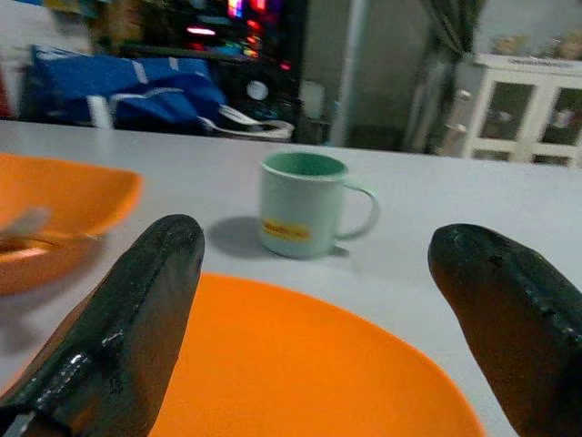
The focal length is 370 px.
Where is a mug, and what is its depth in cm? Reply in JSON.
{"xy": [302, 193], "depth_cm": 30.4}
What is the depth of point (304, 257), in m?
0.33
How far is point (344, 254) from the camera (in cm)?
34.8
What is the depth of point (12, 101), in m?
0.72
